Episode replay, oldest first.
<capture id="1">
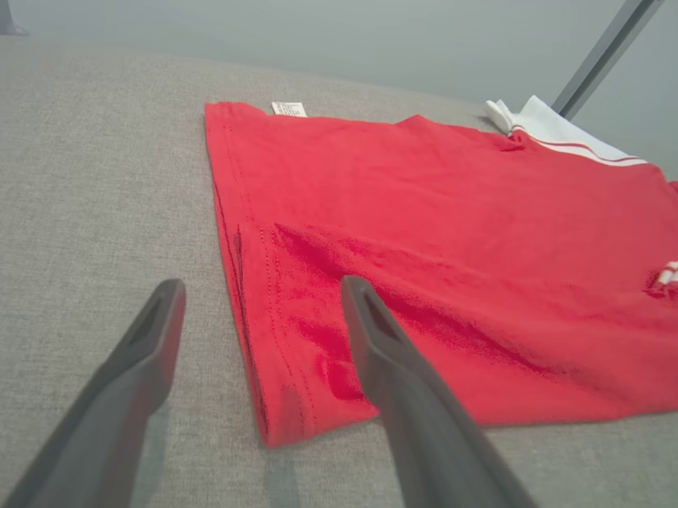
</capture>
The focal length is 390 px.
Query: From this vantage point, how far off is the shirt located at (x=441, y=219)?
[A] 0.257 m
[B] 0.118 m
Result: [A]
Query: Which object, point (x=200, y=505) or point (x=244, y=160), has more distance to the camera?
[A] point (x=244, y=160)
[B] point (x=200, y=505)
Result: [A]
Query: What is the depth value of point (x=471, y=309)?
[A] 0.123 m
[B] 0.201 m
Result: [B]
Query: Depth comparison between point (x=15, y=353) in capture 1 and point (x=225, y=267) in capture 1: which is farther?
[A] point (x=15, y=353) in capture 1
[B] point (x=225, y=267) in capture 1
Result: [B]
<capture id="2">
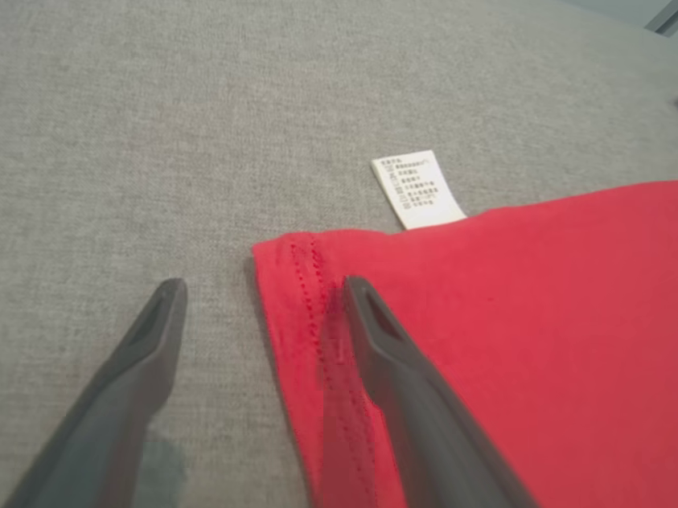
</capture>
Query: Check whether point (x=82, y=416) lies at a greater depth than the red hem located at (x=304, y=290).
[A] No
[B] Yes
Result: [A]
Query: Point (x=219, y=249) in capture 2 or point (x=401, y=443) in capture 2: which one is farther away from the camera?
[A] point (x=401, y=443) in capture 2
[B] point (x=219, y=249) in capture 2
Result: [B]
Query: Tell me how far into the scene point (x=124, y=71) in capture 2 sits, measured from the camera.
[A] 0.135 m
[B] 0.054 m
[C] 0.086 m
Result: [A]
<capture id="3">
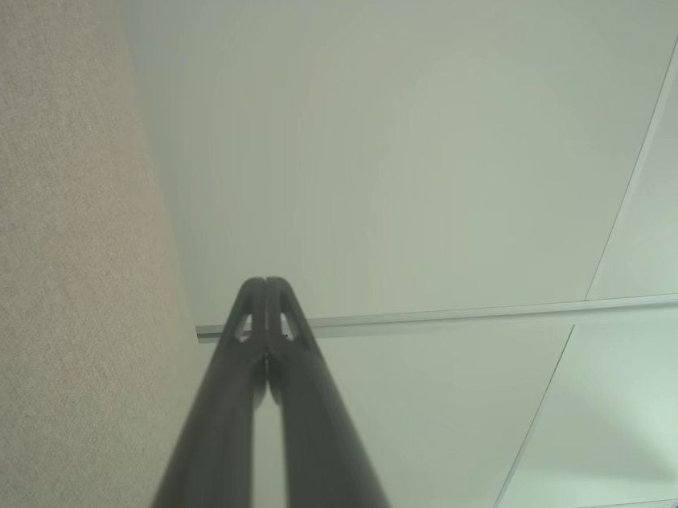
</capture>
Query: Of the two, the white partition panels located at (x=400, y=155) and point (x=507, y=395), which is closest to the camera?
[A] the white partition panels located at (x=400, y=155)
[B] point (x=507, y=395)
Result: [A]
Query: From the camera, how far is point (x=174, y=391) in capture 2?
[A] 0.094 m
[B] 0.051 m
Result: [A]
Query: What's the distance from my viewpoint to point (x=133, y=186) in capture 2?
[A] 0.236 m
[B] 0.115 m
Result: [B]
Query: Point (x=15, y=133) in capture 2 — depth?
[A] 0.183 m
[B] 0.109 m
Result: [B]
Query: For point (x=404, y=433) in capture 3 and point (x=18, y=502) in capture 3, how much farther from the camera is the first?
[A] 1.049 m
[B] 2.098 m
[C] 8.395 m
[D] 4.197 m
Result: [A]
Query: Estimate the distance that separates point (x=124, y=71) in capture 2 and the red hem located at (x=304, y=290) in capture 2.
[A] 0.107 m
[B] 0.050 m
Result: [A]
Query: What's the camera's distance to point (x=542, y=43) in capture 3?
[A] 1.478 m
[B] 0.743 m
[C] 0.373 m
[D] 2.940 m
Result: [B]
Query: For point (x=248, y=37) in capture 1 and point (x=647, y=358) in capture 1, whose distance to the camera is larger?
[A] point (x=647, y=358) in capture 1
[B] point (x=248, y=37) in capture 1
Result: [B]
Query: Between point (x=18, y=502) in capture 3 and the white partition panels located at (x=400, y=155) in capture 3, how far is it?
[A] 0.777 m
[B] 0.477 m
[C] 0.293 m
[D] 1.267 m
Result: [A]
